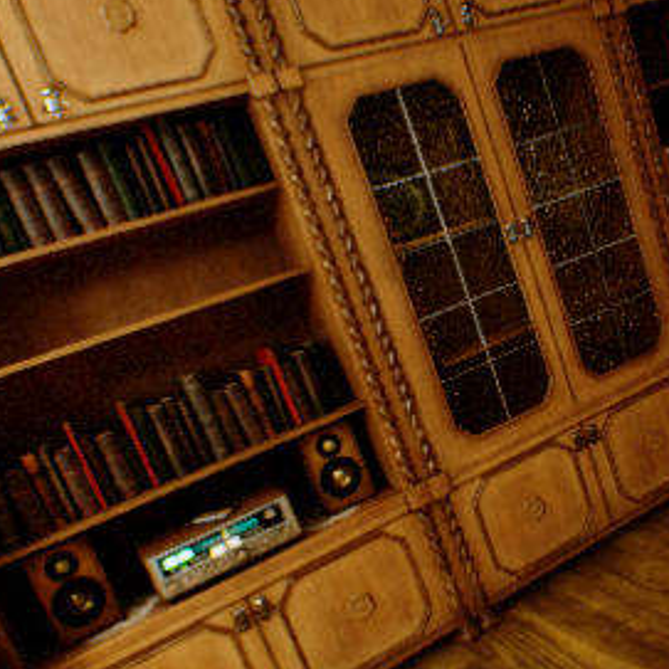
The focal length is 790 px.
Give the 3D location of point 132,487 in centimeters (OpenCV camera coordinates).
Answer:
(-59, 48, 256)

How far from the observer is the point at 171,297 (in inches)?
113

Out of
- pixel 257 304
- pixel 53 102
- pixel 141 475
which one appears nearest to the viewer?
pixel 53 102

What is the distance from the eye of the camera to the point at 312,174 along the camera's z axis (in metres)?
2.67

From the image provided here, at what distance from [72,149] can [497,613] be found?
6.84 feet

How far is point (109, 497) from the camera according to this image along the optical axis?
2548mm

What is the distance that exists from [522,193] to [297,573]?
5.13 feet

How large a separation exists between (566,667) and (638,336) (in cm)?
161

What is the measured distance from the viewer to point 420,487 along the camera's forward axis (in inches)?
107

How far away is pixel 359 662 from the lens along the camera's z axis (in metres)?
2.66

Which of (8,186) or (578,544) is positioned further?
(578,544)

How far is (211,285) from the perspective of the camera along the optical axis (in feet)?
9.56

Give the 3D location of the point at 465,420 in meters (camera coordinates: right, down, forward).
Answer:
(0.55, 0.36, 3.19)

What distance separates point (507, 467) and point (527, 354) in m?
0.64

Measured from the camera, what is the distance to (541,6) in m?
2.93

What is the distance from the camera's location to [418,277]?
3.15 metres

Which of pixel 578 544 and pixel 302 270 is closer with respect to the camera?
pixel 302 270

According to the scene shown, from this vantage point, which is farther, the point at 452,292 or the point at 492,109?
the point at 452,292

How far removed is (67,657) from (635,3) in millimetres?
3056

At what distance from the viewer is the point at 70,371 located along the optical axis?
9.11 ft

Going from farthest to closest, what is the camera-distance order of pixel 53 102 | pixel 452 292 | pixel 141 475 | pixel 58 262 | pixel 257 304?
1. pixel 452 292
2. pixel 257 304
3. pixel 58 262
4. pixel 141 475
5. pixel 53 102

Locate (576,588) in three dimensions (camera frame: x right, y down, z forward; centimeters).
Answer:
(91, 96, 279)

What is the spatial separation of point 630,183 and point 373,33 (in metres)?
1.15
